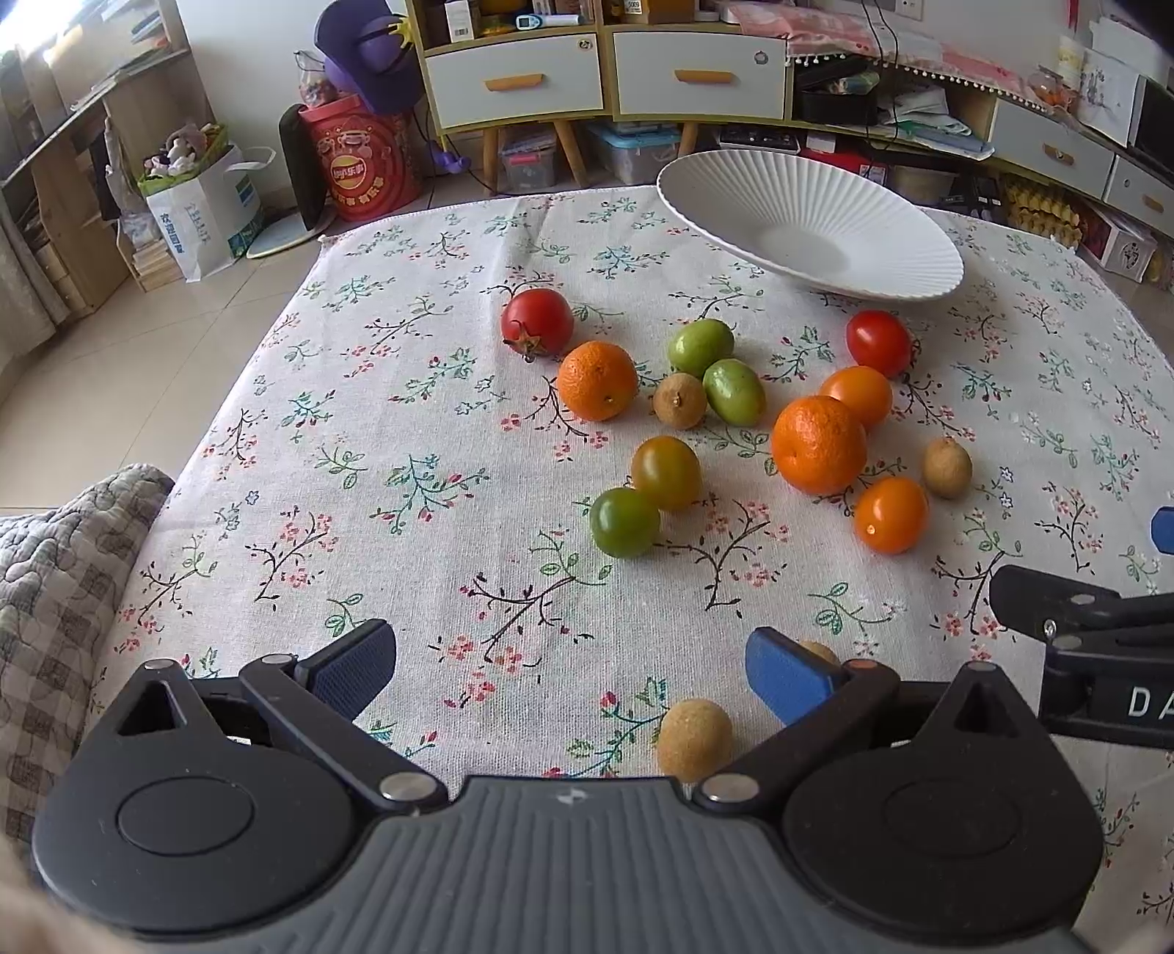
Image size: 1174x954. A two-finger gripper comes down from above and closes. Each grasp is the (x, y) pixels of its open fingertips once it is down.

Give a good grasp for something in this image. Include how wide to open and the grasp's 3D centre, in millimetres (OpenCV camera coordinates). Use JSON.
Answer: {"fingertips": [[911, 422], [971, 534]], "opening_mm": 66, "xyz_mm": [172, -13, 211]}

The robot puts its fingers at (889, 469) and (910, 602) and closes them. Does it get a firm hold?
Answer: Yes

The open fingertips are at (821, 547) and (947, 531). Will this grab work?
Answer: Yes

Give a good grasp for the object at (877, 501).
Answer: [[829, 536], [934, 520]]

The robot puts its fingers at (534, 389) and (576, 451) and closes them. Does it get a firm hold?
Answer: No

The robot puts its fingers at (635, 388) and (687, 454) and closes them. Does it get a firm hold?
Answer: No

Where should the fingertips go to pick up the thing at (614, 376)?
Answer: [[547, 415], [646, 379]]

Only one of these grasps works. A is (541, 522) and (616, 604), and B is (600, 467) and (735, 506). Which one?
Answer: B

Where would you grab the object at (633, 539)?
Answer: [[600, 476], [691, 542]]

